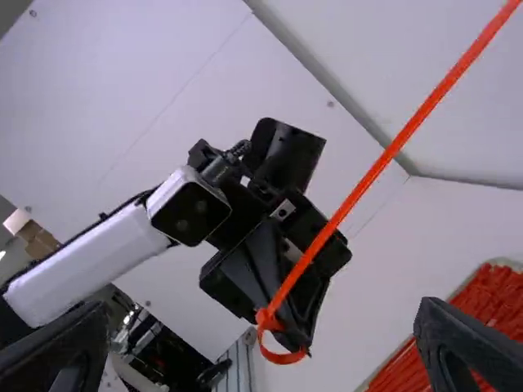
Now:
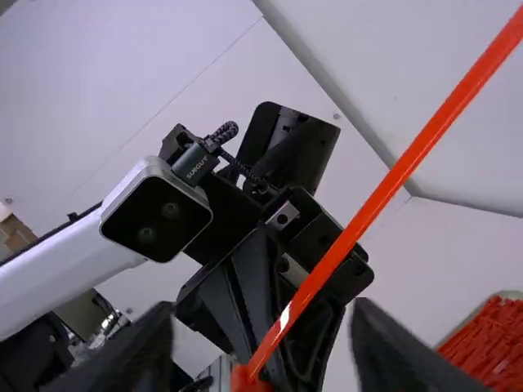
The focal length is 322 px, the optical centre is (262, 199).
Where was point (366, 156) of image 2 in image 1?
[362, 140]
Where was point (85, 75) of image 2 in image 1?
[87, 85]
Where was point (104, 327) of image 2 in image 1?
[126, 323]
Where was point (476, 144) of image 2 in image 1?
[462, 121]
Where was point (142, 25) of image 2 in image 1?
[137, 32]
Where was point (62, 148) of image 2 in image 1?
[72, 155]
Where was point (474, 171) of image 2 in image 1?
[464, 147]
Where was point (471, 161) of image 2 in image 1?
[460, 137]
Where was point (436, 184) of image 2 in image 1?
[432, 162]
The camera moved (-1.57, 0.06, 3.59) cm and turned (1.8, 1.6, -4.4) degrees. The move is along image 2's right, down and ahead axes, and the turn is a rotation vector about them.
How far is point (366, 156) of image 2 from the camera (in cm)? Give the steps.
Match in image 1: (362, 140)
Lens distortion: small
Corrected for the turn = (362, 140) rotated by (-1.8, -1.6, 4.4) degrees = (356, 158)
Disparity in x = 356 − 366 = -10 px
Pixels from centre = 356 − 262 = 94 px
Depth = (focal length × move right − pixels from centre × move ahead) ÷ disparity = (322 × (-1.57) − 94 × 3.59) ÷ (-10) = (-505.54 − 337.46) ÷ (-10) = -843 ÷ (-10) = 84.3 cm
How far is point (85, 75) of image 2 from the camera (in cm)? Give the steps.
Match in image 1: (87, 85)
Lens distortion: small
Corrected for the turn = (87, 85) rotated by (-1.8, -1.6, 4.4) degrees = (86, 81)
Disparity in y = 81 − 75 = 6 px, too small to triangulate
Estimated depth ≈ 74.7 cm
